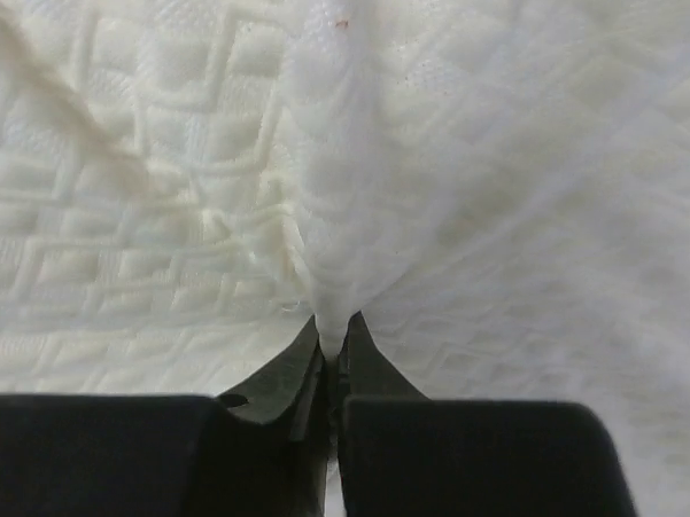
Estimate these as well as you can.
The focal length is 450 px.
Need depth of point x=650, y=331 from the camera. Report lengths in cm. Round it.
16 centimeters
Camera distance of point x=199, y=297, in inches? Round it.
6 inches
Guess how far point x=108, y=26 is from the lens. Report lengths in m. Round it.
0.11 meters
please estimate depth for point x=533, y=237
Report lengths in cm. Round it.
14 centimeters
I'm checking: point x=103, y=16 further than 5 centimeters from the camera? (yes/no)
yes
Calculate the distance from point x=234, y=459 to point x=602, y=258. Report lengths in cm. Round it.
14 centimeters
